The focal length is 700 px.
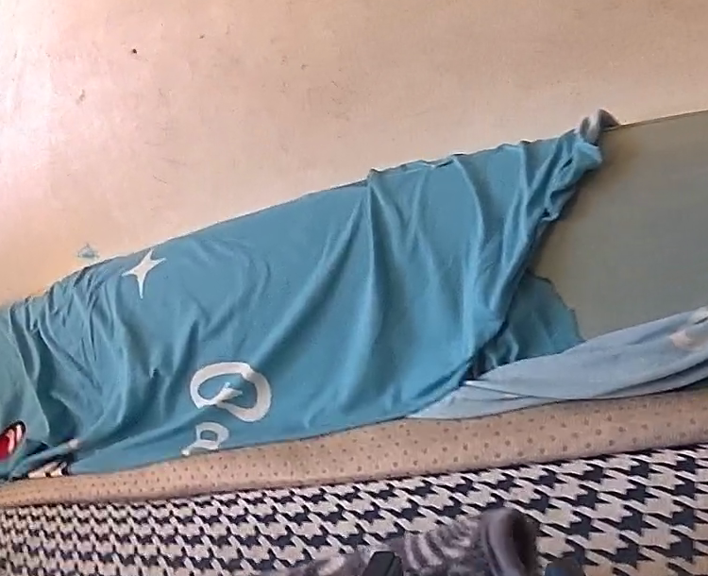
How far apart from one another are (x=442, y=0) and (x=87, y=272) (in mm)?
382

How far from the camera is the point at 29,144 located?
681 mm

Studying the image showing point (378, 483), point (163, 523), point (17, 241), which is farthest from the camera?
point (17, 241)

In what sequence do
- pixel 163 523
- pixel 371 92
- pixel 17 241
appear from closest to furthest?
pixel 163 523, pixel 371 92, pixel 17 241

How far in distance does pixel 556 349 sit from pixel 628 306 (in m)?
0.050

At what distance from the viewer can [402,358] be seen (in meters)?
0.449

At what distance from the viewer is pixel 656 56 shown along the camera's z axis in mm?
428

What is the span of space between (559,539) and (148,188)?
19.05 inches

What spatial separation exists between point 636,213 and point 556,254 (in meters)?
0.053

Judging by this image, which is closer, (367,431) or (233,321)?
(367,431)

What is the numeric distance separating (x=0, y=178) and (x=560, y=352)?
2.068 ft

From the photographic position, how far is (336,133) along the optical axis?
21.35 inches

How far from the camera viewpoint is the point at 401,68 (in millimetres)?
507

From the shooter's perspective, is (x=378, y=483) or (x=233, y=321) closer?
(x=378, y=483)

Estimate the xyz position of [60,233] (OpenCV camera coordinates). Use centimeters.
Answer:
(-30.9, -6.5, 69.5)

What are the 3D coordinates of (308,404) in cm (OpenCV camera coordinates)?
(-3.2, 8.0, 48.3)

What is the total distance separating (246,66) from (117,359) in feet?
0.852

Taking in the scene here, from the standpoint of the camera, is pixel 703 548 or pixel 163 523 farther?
pixel 163 523

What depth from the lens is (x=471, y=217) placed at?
42.5 centimetres

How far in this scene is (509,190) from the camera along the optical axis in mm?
416

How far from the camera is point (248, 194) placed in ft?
1.928

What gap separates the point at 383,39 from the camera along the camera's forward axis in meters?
0.505

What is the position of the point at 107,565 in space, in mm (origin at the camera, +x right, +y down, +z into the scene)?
(-177, 181, 438)
